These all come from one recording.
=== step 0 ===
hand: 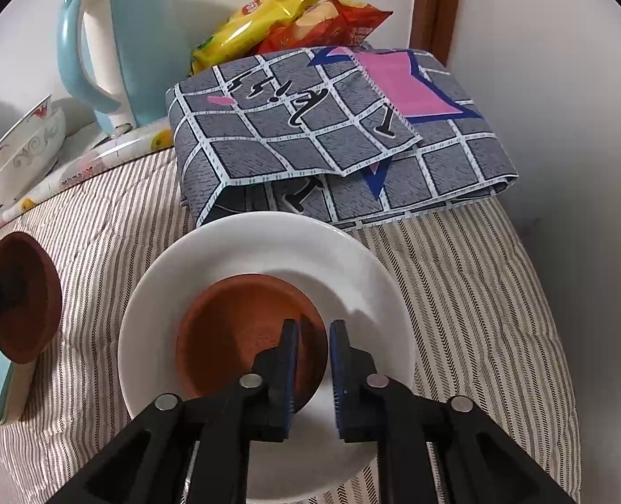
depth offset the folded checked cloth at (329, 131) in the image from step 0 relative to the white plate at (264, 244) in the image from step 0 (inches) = 2.5
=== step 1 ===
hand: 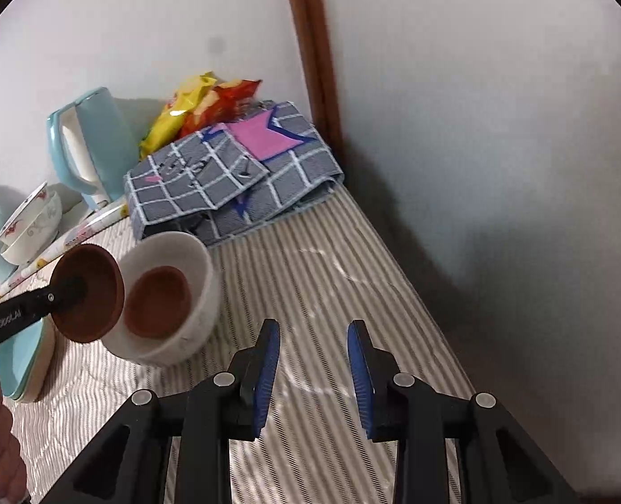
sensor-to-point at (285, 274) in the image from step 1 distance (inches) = 10.1
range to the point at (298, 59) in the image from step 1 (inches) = 18.6
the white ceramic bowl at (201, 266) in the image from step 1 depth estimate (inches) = 8.4
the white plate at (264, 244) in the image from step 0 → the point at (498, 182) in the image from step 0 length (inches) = 6.8
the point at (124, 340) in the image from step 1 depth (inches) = 7.2
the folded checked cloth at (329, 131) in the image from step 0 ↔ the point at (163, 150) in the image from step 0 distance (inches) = 7.2
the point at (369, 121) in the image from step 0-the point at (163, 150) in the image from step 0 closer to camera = point at (369, 121) in the image from step 0
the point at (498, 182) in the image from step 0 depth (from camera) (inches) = 6.5
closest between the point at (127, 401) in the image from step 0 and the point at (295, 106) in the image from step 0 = point at (127, 401) in the image from step 0
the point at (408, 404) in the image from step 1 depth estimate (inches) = 2.5
